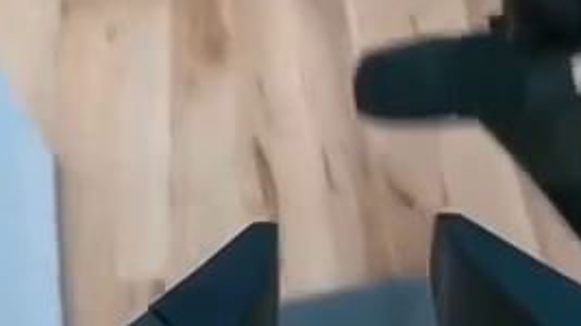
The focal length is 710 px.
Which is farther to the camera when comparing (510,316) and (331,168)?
(331,168)

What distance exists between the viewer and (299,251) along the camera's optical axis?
17.06 inches

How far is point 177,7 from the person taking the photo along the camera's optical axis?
0.549 metres

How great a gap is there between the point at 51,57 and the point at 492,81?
0.389 metres

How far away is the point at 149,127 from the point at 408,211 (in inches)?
7.36

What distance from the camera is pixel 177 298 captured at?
77mm

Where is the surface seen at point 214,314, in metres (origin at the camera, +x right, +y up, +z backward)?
(-0.008, -0.015, -0.073)

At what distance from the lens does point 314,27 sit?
20.80 inches

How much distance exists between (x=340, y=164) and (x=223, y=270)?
0.382 m

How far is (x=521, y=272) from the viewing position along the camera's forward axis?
0.084m

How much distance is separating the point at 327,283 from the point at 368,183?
2.86 inches

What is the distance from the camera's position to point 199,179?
1.527 feet

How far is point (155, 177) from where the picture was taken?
46.9 cm

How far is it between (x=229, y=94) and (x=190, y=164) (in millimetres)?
61

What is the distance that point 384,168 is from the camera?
45.9 cm

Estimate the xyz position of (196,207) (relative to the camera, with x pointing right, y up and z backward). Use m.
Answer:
(-0.060, -0.028, -0.454)

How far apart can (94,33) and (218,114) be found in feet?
0.426

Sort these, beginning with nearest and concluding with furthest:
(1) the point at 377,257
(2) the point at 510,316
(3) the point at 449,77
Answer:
(2) the point at 510,316 → (3) the point at 449,77 → (1) the point at 377,257

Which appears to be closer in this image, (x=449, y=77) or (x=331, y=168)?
(x=449, y=77)

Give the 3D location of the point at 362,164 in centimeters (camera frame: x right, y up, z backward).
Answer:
(4.7, 0.0, -46.2)

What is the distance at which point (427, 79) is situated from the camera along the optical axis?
237 millimetres

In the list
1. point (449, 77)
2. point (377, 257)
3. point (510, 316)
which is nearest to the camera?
point (510, 316)
